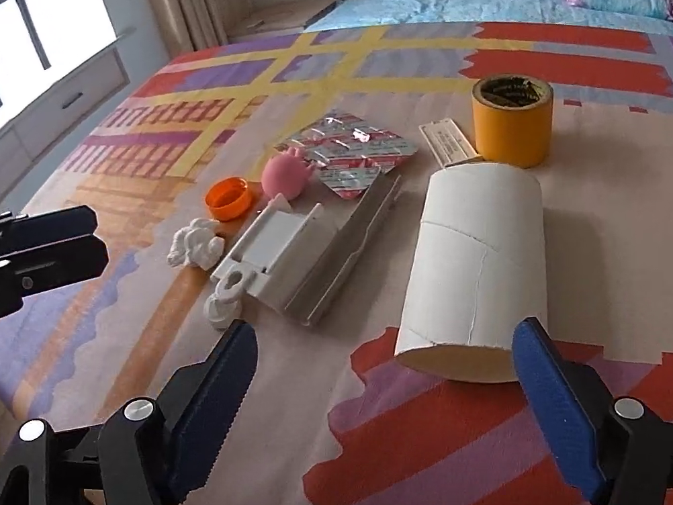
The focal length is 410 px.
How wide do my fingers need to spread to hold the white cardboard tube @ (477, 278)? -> 5.4 cm or so.
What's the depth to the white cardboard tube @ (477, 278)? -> The white cardboard tube @ (477, 278) sits about 14.9 cm away.
